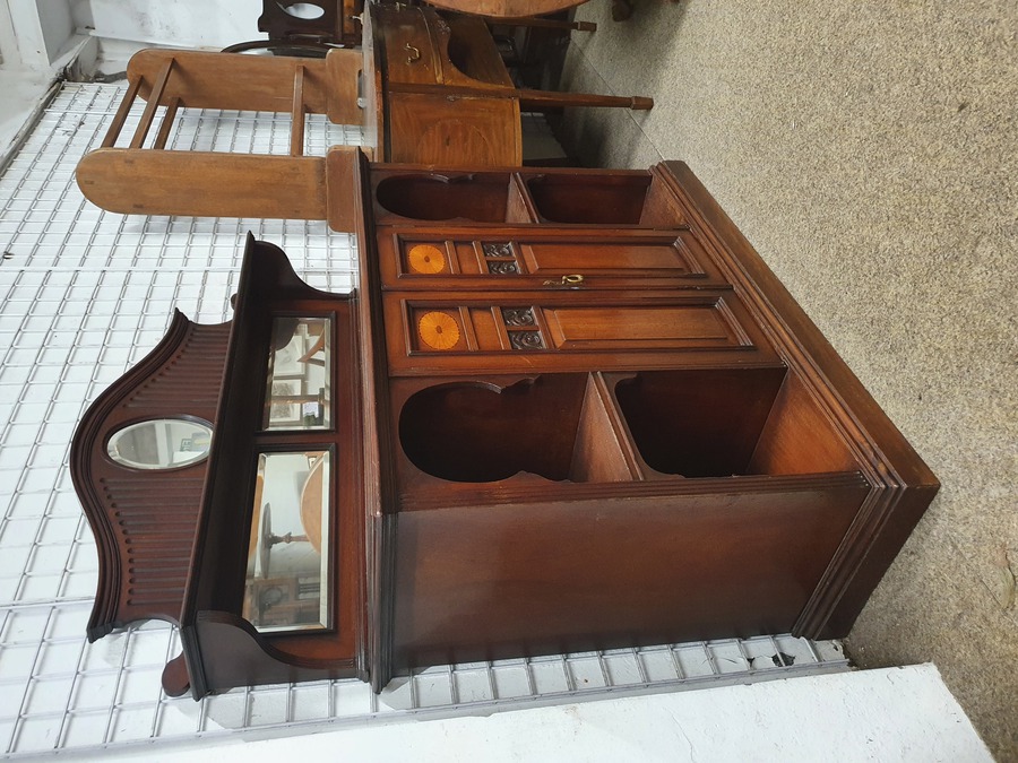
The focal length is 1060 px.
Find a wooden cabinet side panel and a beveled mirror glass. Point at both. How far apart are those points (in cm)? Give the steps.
Wooden cabinet side panel: at (454, 130), depth ≈ 279.6 cm
Beveled mirror glass: at (290, 543), depth ≈ 202.5 cm
Offset in the image plane ≈ 101.2 cm
Depth offset = 279.6 - 202.5 = 77.1 cm
Distance = √(offset in the image plane² + depth offset²) = √(101.2² + 77.1²) = 127.2 cm
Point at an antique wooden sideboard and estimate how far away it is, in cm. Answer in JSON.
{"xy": [492, 443], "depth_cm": 205.8}
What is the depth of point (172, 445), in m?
2.303
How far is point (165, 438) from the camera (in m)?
2.319
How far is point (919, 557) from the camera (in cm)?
180.2
